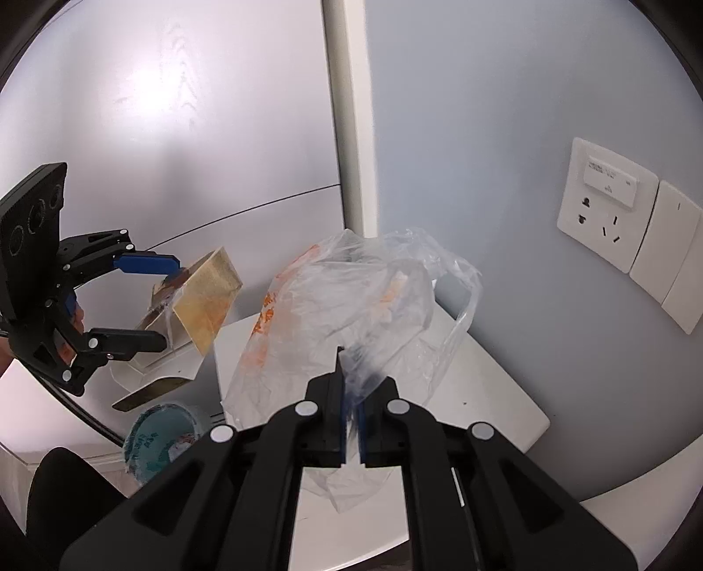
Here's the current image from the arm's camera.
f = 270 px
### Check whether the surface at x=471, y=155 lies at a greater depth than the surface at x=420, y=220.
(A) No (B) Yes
(A)

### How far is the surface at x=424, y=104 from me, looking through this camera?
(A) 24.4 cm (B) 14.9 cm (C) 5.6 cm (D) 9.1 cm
(A)

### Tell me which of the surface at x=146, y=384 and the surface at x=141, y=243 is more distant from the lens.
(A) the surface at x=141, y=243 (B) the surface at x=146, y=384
(A)

